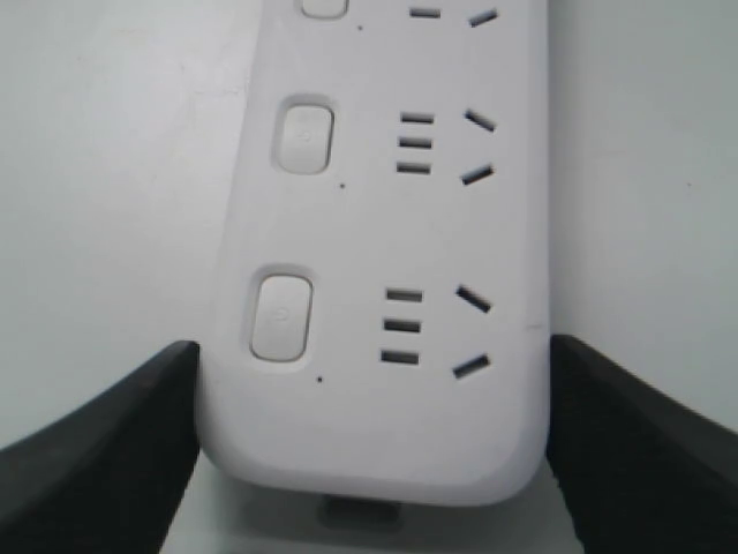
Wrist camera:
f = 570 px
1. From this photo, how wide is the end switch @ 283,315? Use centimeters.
1.0 centimetres
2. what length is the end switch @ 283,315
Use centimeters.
1.6 centimetres
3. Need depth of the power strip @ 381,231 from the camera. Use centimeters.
11.1 centimetres
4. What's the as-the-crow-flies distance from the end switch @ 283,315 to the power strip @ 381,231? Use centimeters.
2.5 centimetres
